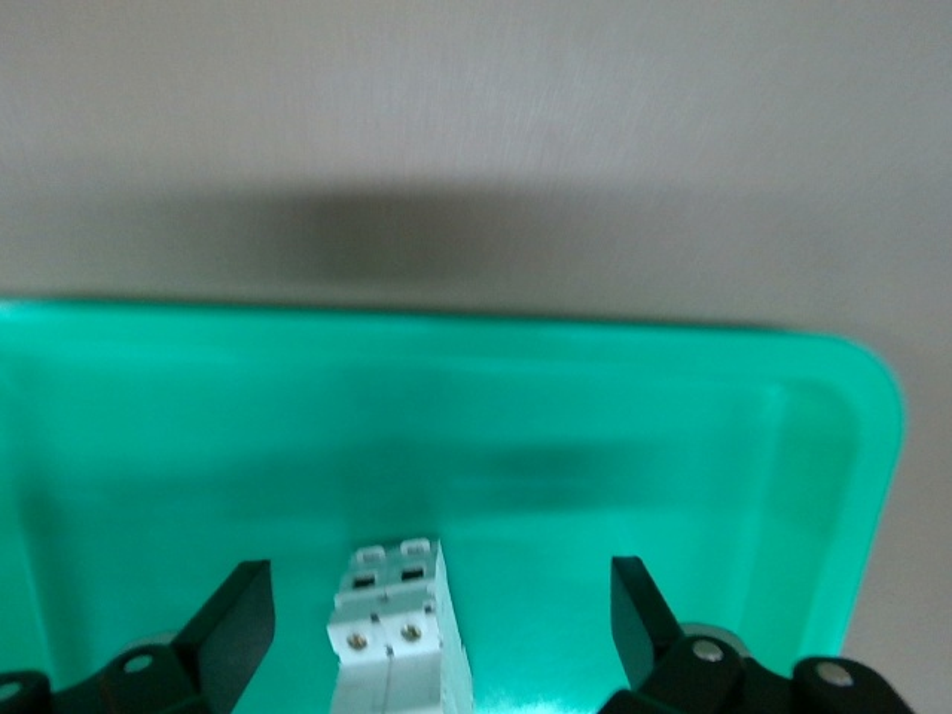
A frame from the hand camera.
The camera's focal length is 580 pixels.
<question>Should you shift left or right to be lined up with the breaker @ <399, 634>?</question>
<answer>left</answer>
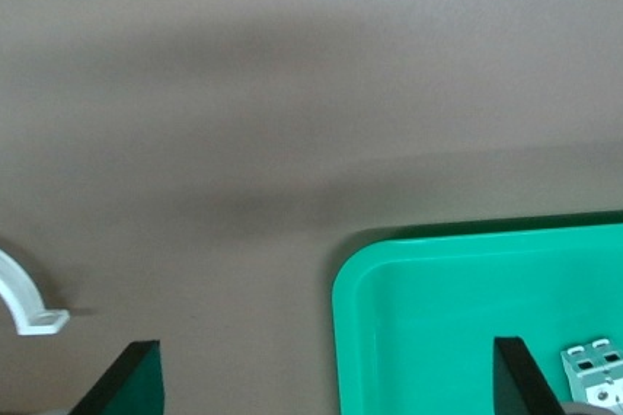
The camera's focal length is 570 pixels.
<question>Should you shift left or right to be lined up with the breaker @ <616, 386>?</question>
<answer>right</answer>
